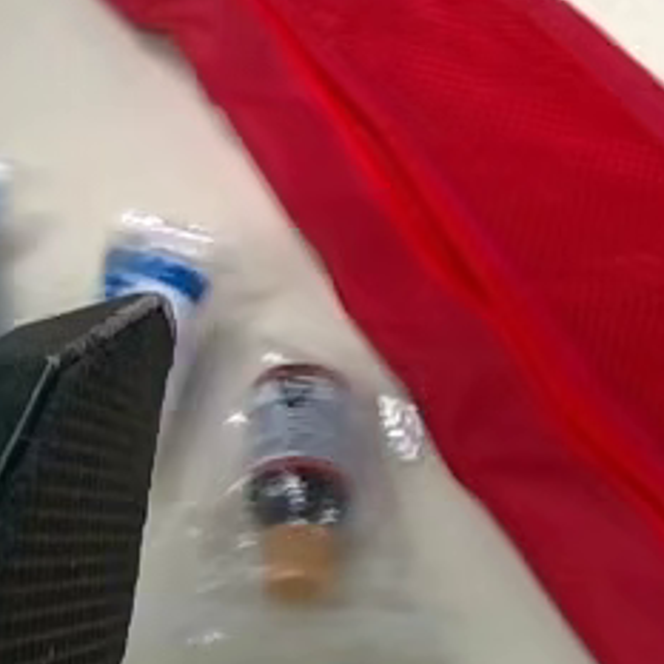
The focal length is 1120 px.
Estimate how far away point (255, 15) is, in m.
0.43
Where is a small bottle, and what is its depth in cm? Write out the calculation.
Position in the image: (300, 417)
Opposite edges: (299, 363), (299, 602)
Size in pixels = 602 − 363 = 239 px
True size ≈ 6.5 cm
Depth = focal length × true size ÷ size in pixels = 1120 × 6.5 ÷ 239 = 30.5 cm
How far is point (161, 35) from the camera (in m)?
0.42
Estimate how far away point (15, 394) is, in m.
0.07
